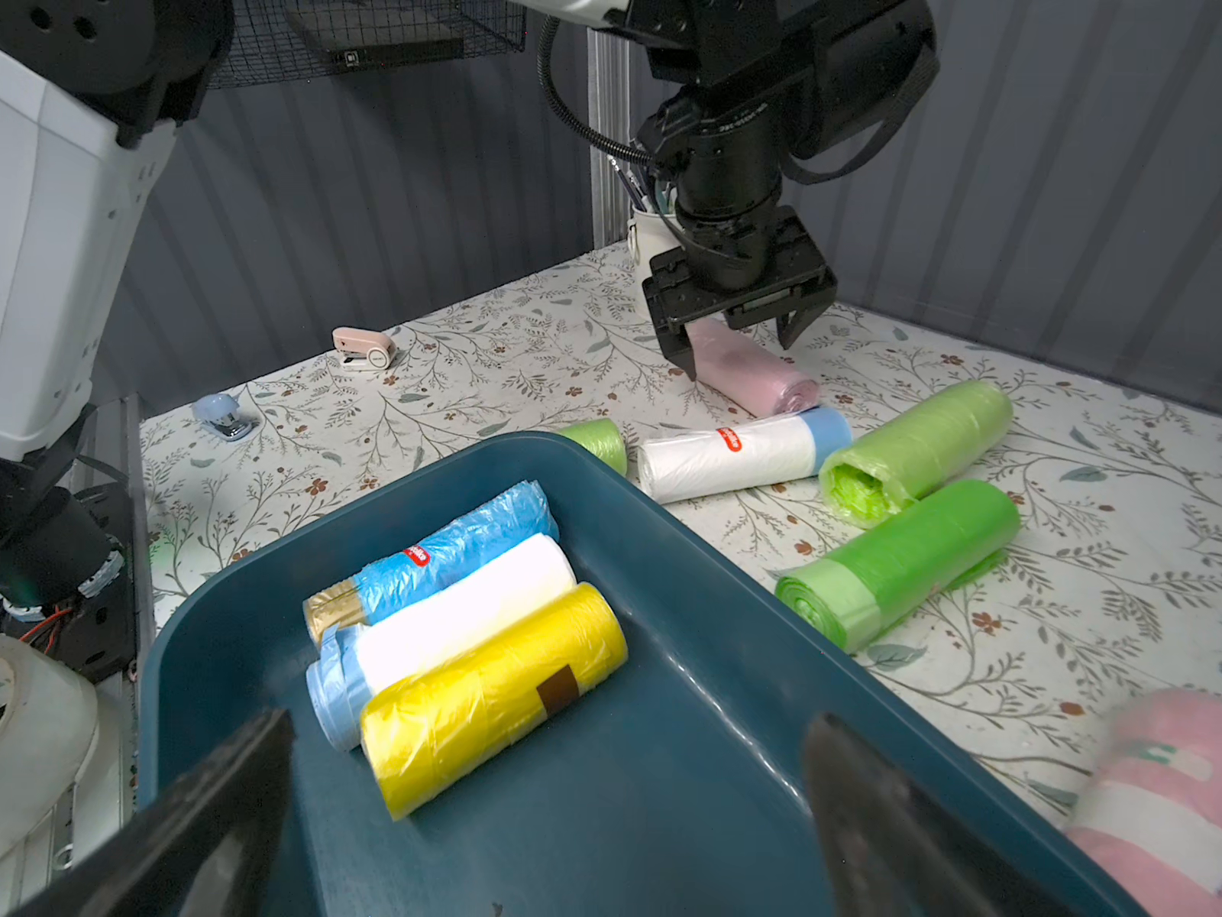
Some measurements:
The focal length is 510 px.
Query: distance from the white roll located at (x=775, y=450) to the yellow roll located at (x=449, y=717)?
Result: In the real scene, the white roll located at (x=775, y=450) and the yellow roll located at (x=449, y=717) are separated by 26.7 cm, point to point.
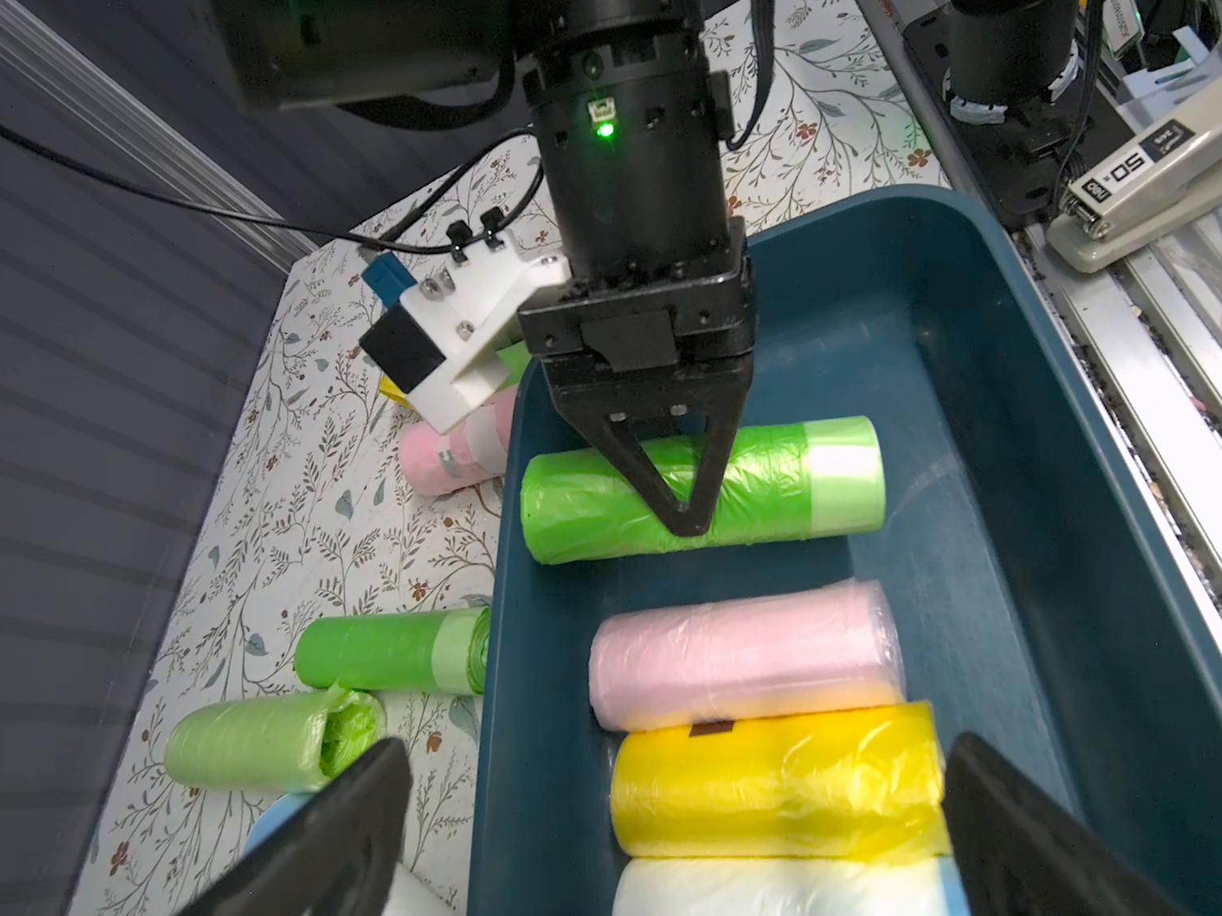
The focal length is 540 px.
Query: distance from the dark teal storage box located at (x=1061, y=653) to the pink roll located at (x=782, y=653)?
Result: In the real scene, the dark teal storage box located at (x=1061, y=653) and the pink roll located at (x=782, y=653) are separated by 10.7 cm, point to point.
